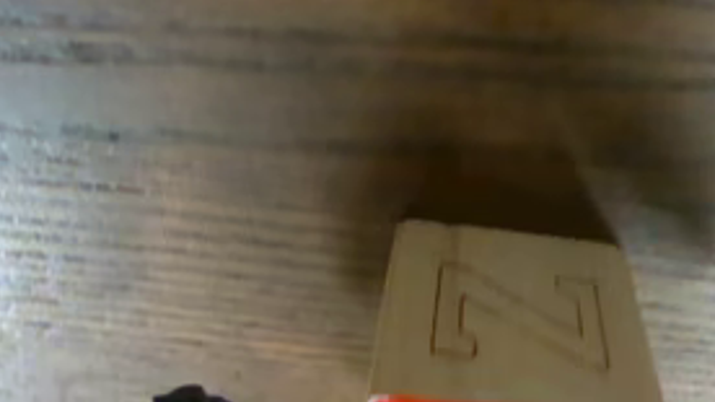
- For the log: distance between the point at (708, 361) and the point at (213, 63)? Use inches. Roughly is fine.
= 3
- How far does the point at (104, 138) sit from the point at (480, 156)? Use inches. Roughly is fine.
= 2
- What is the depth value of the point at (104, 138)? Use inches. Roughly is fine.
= 4
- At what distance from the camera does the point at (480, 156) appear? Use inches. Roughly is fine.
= 4
